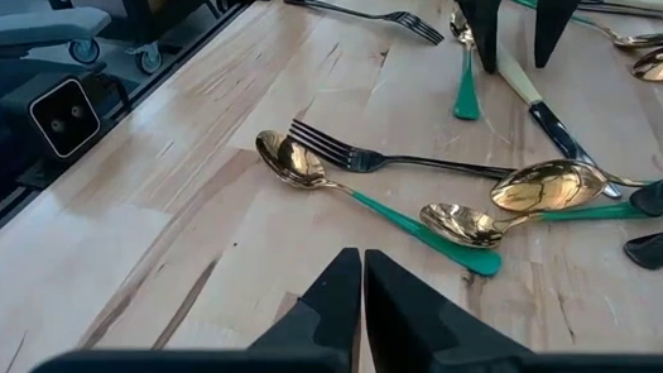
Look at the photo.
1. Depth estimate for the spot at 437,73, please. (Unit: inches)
15.1
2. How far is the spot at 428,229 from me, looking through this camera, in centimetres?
24.2
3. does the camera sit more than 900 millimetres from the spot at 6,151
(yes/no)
No.
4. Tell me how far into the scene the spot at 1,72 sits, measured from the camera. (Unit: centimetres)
56.3
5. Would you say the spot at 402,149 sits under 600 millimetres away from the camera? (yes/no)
Yes.
